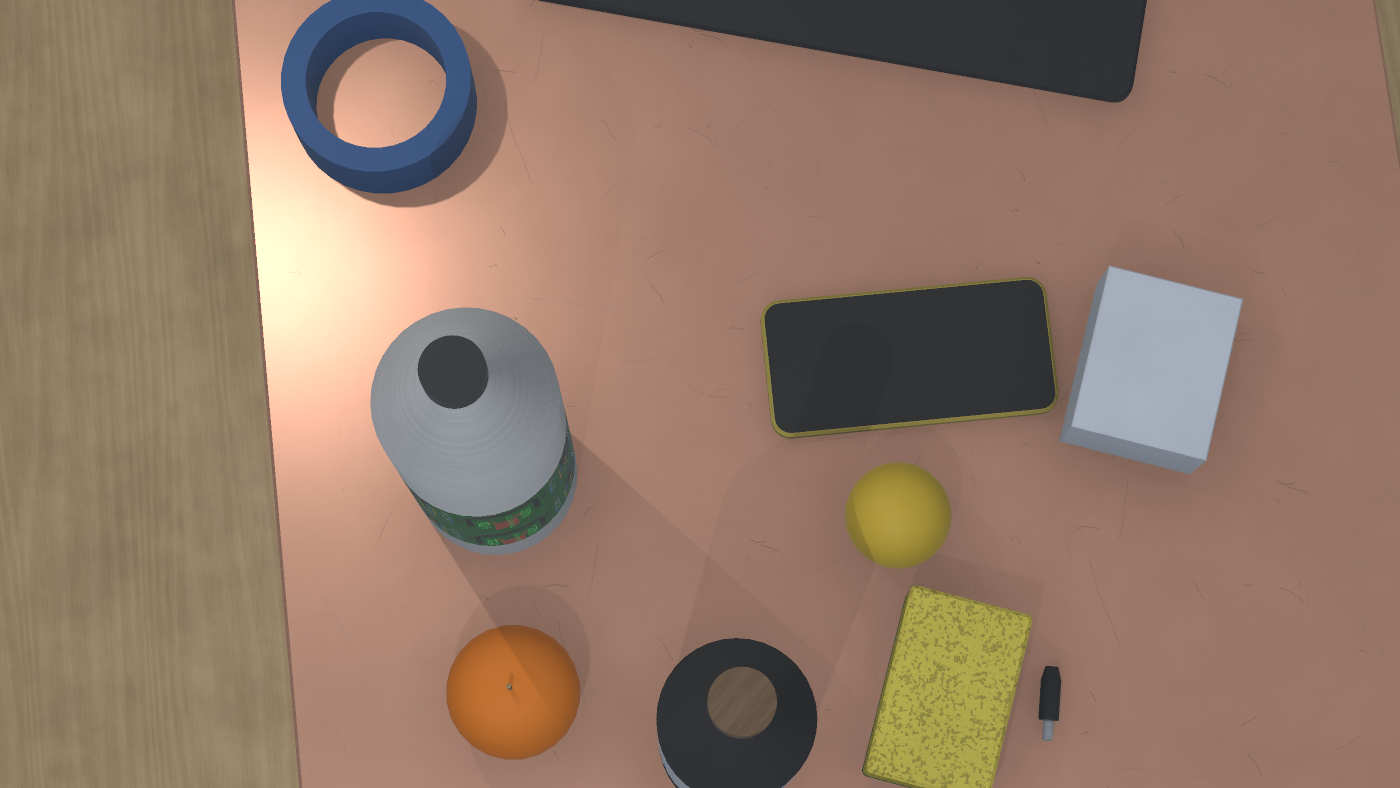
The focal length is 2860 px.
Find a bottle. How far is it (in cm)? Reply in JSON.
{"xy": [735, 717], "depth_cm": 123.2}
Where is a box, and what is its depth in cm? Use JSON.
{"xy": [1151, 370], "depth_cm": 151.5}
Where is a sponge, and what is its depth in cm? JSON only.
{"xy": [947, 692], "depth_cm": 149.6}
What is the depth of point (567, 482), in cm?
148.1
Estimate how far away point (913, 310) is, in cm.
156.3
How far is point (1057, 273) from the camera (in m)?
1.576
